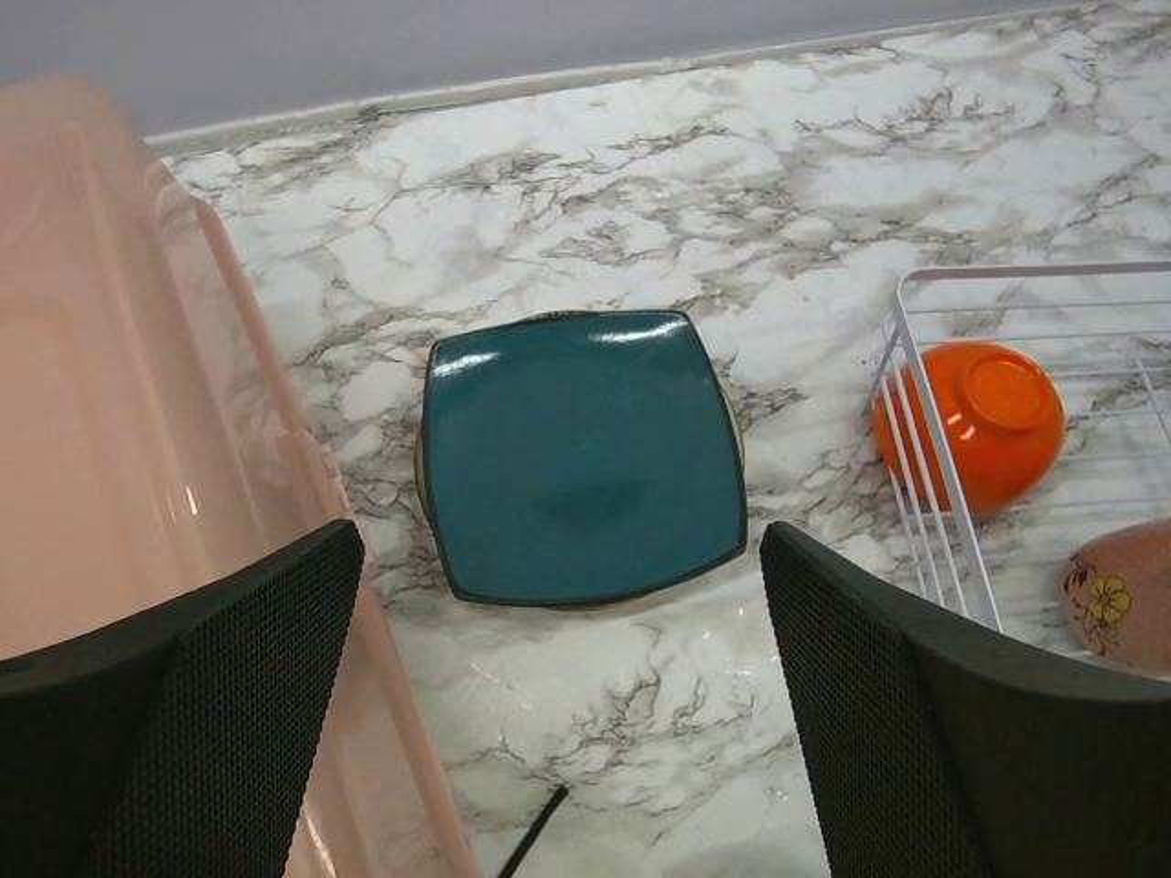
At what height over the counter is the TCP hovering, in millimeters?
I'd estimate 290 millimetres.
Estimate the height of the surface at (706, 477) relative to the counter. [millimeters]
It's 40 millimetres up.
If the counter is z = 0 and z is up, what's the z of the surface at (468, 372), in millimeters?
It's 42 millimetres up.
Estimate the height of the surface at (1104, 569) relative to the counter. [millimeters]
It's 58 millimetres up.
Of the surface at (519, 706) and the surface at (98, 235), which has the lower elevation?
The surface at (519, 706) is lower.
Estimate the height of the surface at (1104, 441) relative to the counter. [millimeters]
Its height is 0 millimetres.
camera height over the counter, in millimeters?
It's 435 millimetres up.
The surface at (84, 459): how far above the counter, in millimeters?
It's 210 millimetres up.
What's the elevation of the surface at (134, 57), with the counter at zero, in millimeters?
It's 57 millimetres up.
